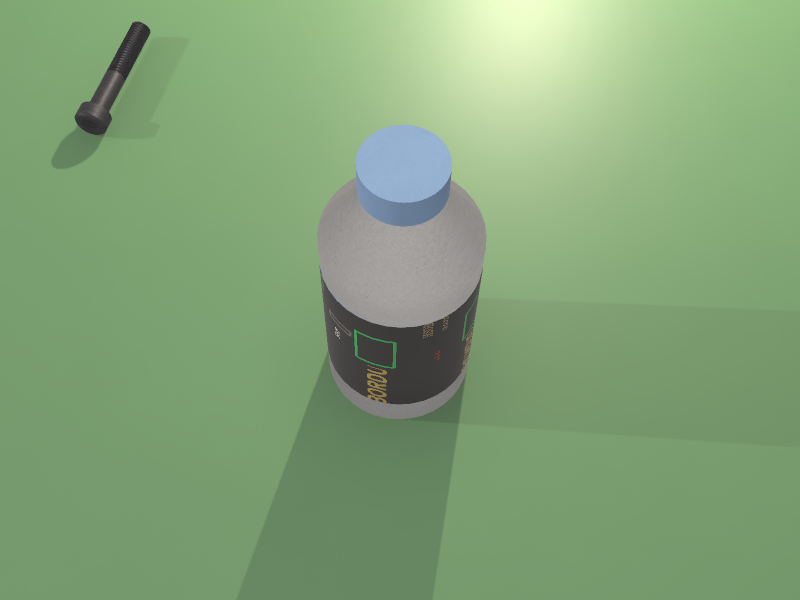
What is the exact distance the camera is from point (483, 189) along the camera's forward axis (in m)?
0.486

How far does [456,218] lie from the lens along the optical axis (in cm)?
34.5

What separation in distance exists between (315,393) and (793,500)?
19.5cm

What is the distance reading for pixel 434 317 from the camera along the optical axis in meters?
0.359

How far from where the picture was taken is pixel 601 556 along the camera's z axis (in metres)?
0.403

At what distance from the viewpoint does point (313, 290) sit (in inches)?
18.06

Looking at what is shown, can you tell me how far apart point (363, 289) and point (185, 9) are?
25.9 cm

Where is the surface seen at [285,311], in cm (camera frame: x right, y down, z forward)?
(-4.9, 0.5, 45.3)

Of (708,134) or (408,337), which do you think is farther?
(708,134)

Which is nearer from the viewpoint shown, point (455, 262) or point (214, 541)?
point (455, 262)

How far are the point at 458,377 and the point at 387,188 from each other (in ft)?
0.407

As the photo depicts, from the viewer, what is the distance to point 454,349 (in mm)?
393

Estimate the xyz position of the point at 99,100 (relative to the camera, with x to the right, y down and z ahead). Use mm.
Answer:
(-140, -93, 493)

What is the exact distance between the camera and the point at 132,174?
0.488m

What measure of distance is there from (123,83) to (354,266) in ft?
0.717

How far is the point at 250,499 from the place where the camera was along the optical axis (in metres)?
0.412

